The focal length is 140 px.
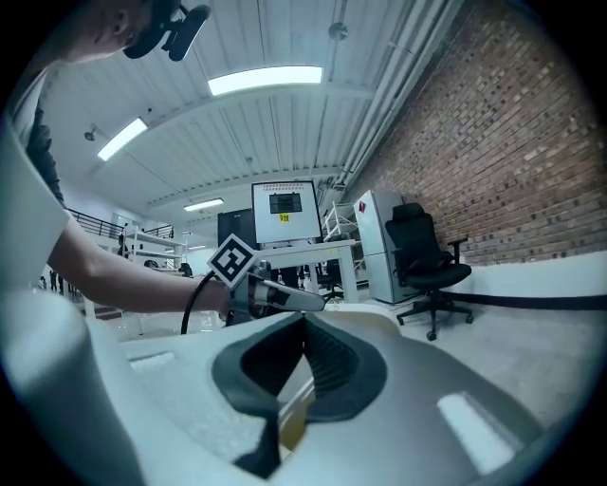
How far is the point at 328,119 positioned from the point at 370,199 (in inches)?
60.56

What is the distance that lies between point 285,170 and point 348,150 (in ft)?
4.846

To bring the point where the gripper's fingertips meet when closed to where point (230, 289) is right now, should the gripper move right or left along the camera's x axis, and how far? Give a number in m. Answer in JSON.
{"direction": "left", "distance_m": 0.101}

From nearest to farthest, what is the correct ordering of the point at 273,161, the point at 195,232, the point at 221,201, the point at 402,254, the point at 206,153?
the point at 402,254
the point at 206,153
the point at 273,161
the point at 221,201
the point at 195,232

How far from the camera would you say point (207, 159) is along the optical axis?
2.262m

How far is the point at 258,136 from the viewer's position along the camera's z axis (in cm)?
206.2

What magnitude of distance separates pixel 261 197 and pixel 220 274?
0.762 meters

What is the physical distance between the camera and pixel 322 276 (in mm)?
2147

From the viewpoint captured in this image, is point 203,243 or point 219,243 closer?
point 219,243

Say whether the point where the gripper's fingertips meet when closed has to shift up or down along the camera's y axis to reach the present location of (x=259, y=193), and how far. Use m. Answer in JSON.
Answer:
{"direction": "up", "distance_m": 0.368}

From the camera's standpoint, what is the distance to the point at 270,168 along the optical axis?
9.750 ft

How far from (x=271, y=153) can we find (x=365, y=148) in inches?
69.95

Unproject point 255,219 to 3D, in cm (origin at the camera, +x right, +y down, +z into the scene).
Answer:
(-30.0, -13.6, 83.4)

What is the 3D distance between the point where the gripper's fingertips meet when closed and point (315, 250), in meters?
0.502

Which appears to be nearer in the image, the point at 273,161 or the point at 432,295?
the point at 432,295

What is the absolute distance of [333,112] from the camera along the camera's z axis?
177.9 centimetres

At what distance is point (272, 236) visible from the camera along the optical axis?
83.5 cm

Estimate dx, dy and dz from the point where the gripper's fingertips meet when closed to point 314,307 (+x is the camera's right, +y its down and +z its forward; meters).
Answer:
(0.020, 0.038, 0.083)

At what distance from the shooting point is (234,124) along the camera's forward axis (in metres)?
1.731

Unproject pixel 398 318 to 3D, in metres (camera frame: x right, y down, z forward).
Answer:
(0.837, 0.682, 1.052)

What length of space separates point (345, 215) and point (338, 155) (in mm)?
1619

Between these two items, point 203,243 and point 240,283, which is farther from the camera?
point 203,243

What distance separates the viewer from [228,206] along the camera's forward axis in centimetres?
390.0

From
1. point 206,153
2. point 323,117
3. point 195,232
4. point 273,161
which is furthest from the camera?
point 195,232

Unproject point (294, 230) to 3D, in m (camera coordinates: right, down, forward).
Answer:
(-0.064, -0.073, 0.867)

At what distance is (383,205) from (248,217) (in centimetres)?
165.6

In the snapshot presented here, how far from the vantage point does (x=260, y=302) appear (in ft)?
0.678
